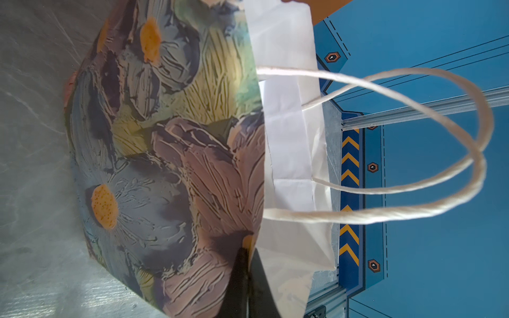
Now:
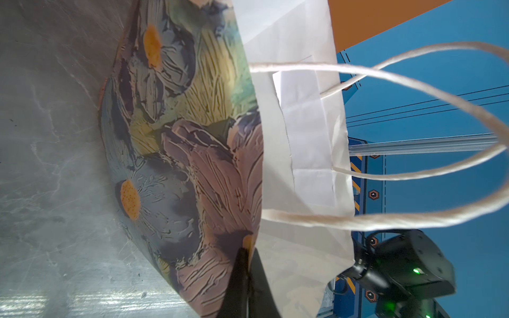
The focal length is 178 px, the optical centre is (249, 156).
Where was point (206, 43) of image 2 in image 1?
moved
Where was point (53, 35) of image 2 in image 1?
out of view
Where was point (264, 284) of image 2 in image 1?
on the gripper
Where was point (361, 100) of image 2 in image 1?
[353, 70]
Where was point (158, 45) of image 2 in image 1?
moved
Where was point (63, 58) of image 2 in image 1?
out of view
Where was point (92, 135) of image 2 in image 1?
[46, 156]
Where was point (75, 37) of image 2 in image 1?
[3, 48]
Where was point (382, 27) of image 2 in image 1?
out of view
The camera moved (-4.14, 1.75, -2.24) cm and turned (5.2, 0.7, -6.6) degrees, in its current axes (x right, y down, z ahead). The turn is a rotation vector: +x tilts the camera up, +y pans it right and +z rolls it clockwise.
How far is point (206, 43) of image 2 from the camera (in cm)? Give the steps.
In image 1: it moved, so can't triangulate
Depth by eye ~ 6.6 cm
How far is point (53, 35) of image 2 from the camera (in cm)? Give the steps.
In image 1: out of view, so can't triangulate
Depth by eye ~ 21.7 cm
